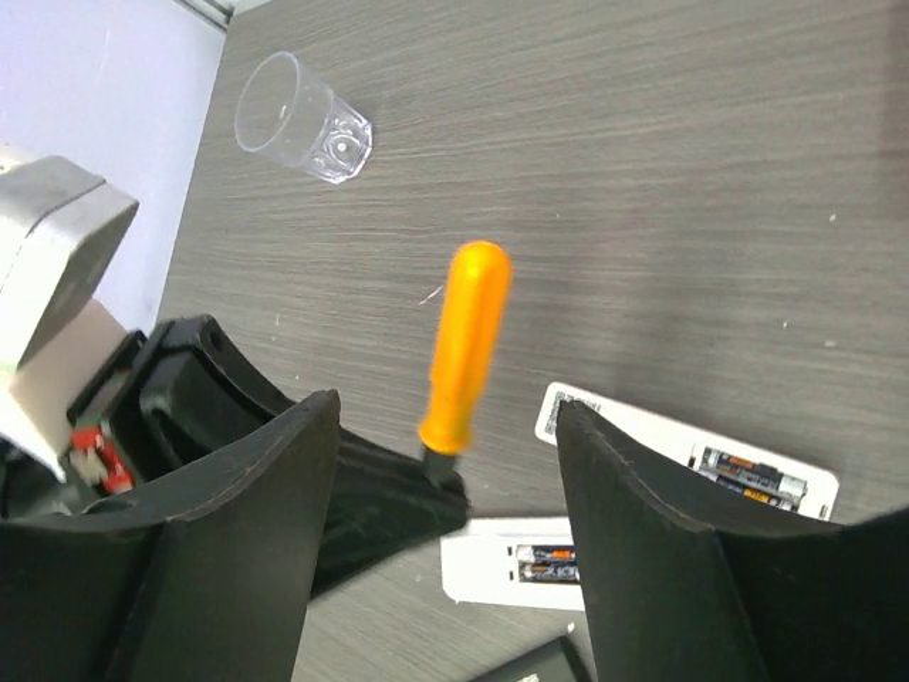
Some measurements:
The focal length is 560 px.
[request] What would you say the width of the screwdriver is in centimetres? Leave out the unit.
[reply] 1.7
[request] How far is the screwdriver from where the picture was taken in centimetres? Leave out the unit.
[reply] 16.5
